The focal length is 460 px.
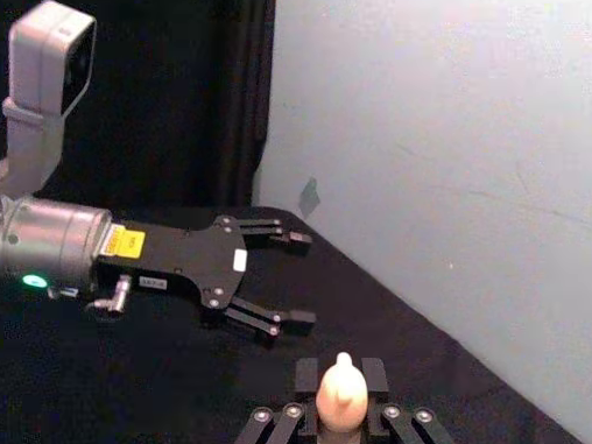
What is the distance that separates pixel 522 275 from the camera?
435 millimetres

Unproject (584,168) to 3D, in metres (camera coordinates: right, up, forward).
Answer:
(0.246, 0.046, 0.378)

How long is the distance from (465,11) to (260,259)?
401 mm

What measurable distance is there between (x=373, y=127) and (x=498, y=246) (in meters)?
0.252

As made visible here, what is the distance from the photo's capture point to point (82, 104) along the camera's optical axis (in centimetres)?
83.0

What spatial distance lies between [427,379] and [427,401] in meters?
0.033

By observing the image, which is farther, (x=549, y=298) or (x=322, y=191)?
(x=322, y=191)

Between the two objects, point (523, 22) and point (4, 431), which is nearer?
point (4, 431)

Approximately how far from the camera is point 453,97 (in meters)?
0.503

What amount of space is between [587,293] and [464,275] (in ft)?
0.449

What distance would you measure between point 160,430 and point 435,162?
396 millimetres

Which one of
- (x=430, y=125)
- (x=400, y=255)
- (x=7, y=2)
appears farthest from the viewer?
(x=7, y=2)

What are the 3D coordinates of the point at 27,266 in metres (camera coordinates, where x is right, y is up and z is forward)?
(-0.166, -0.028, 0.290)

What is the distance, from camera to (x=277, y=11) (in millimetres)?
868

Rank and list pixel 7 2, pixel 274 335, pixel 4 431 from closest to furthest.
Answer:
1. pixel 274 335
2. pixel 4 431
3. pixel 7 2

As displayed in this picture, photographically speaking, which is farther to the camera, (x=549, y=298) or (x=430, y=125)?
(x=430, y=125)

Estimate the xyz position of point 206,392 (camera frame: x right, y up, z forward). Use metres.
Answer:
(-0.074, -0.143, 0.385)

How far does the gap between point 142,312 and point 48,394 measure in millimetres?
133

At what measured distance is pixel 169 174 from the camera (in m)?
0.942

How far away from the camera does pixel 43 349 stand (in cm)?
41.1

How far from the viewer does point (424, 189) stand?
1.801 feet

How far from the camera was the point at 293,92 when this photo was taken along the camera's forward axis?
83.4 cm

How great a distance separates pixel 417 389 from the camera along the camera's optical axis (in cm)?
41.8
